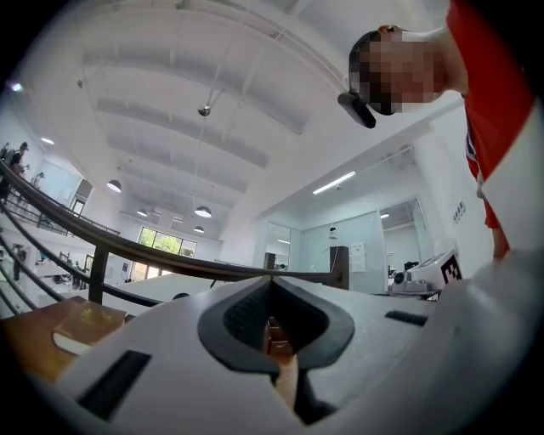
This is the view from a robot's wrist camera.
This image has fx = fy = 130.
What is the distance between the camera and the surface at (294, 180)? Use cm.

Maybe 224.9 centimeters.

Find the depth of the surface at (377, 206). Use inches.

The surface at (377, 206) sits about 102.0 inches away.

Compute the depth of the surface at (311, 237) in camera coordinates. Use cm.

I'd say 410.1 centimeters.

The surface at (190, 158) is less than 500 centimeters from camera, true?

Yes

